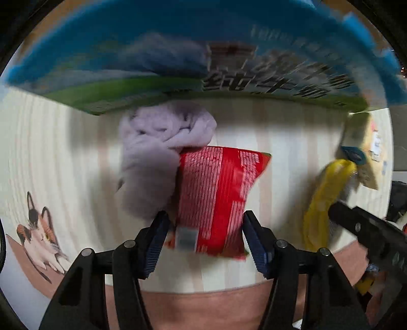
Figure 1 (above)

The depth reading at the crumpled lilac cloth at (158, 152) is 0.101 m.
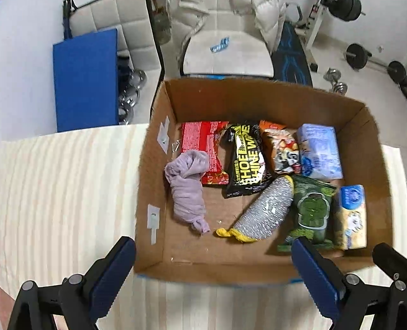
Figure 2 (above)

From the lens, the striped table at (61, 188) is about 0.343 m away.
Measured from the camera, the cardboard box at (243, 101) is 0.293 m away.
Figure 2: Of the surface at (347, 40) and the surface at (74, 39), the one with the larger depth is the surface at (347, 40).
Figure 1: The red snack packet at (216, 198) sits 0.110 m from the camera.
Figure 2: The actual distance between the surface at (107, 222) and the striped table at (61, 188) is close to 0.148 m.
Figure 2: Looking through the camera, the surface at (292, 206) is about 0.293 m away.
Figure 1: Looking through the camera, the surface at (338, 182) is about 0.116 m away.
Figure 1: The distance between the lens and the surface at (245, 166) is 0.109 m.
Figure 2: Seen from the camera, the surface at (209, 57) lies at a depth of 0.859 m.
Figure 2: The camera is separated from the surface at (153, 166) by 0.260 m.
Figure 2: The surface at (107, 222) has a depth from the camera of 0.317 m.
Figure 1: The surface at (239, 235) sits 0.111 m from the camera.
